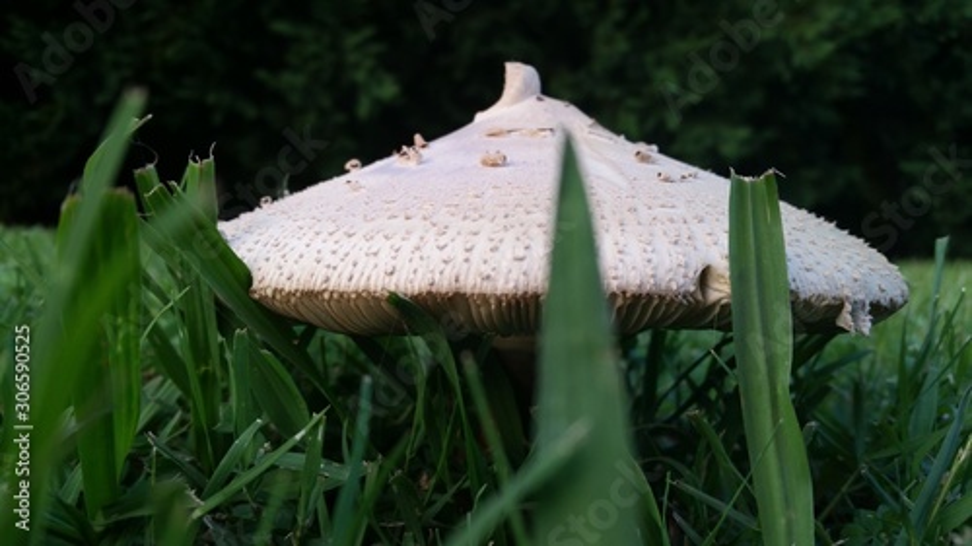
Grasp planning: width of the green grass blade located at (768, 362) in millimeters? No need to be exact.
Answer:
9 mm.
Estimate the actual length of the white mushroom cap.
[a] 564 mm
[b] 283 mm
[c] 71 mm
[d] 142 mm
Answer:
d
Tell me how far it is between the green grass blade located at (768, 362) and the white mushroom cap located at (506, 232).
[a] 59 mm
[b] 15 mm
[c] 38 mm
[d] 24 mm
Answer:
a
